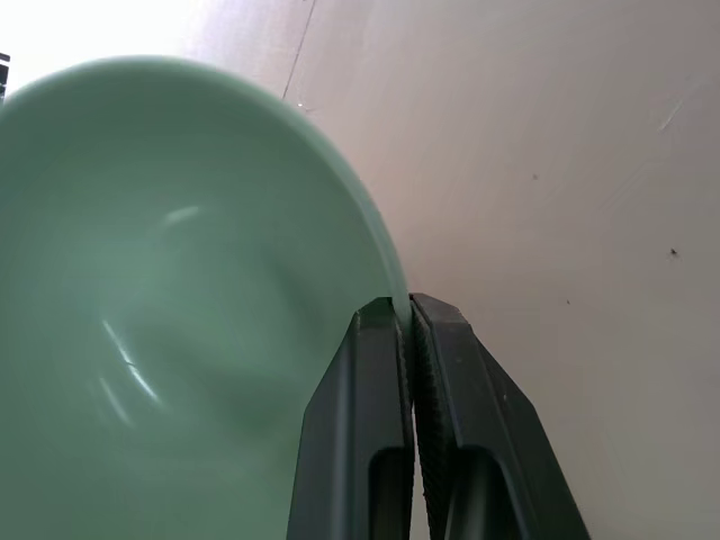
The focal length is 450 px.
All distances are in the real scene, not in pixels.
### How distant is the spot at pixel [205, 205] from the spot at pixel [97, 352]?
2.3 inches

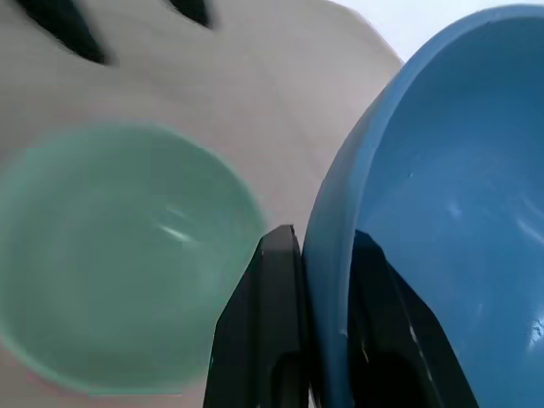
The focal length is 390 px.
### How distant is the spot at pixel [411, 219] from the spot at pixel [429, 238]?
0.4 inches

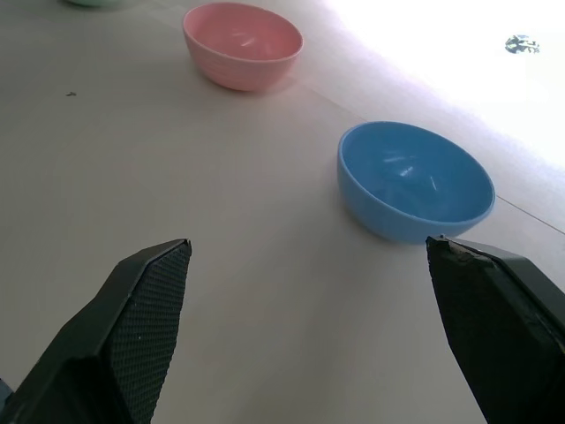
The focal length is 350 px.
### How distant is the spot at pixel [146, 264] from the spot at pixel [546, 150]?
20.4 inches

